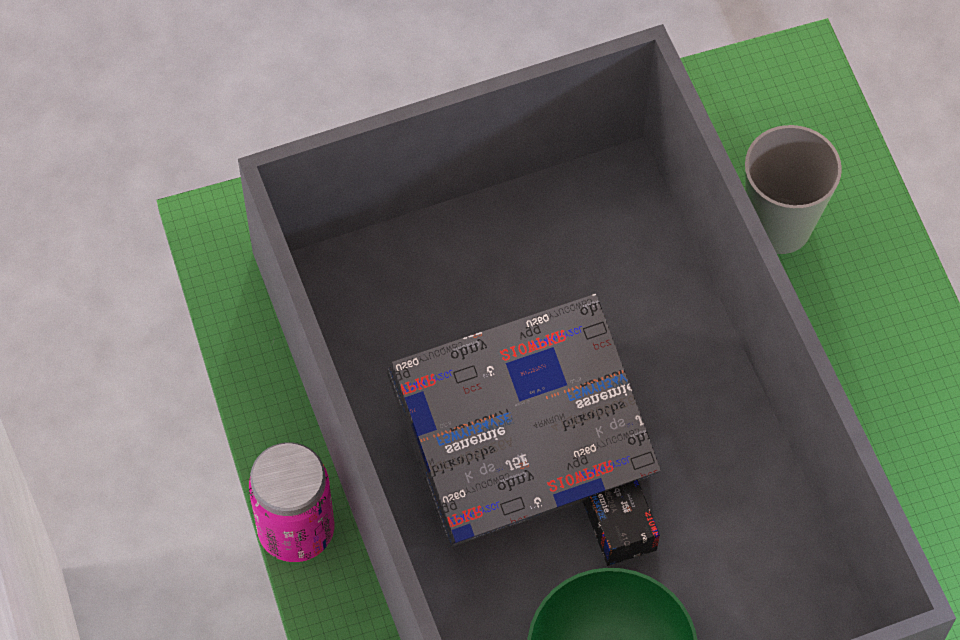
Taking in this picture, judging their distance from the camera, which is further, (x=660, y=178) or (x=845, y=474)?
(x=660, y=178)

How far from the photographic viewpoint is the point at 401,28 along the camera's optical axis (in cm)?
334.5

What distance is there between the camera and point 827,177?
86.73 inches

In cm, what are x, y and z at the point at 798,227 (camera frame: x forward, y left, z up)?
(219.6, -28.9, 8.4)

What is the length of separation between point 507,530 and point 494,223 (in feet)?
1.013

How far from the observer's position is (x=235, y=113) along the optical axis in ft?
10.764

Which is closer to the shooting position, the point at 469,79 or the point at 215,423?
the point at 215,423

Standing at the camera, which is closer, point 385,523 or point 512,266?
point 385,523

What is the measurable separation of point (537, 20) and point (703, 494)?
4.410 ft

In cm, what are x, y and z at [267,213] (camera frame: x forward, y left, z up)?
(207.5, 18.2, 9.1)

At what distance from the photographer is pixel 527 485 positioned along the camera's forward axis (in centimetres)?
207.7

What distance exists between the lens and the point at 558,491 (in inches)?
81.85

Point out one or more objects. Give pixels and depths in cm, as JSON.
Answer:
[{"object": "jar", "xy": [291, 502], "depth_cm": 201.1}, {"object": "box", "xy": [522, 420], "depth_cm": 208.6}]

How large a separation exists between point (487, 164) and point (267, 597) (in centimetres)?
91.0

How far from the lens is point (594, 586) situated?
6.817ft

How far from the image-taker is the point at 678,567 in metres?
2.109

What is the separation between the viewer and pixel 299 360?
7.055 ft

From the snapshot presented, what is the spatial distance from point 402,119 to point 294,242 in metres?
0.188
